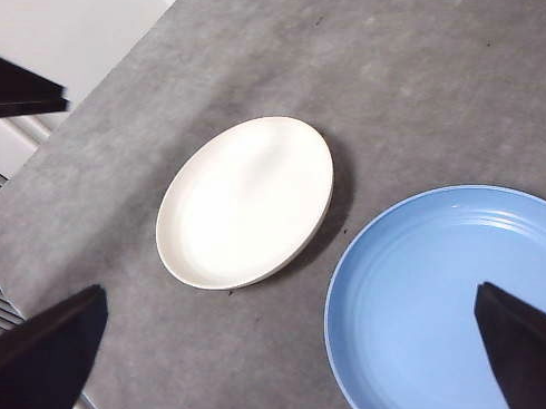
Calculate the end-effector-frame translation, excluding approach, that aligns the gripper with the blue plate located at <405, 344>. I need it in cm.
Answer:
Jog 8.2 centimetres to the right and 17.2 centimetres down.
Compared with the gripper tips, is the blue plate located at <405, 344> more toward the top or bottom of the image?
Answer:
The blue plate located at <405, 344> is nearer the bottom of the image than the gripper tips.
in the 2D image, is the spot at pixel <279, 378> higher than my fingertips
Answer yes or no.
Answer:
No.
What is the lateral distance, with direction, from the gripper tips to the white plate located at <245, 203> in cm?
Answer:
Probably 4.7 centimetres to the left.
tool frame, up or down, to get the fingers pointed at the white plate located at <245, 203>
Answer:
For pointing at the white plate located at <245, 203>, the required vertical shift in the end effector's frame is down.
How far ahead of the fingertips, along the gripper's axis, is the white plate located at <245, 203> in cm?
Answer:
37.0 centimetres ahead.
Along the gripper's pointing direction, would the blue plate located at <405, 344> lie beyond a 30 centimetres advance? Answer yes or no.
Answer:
no
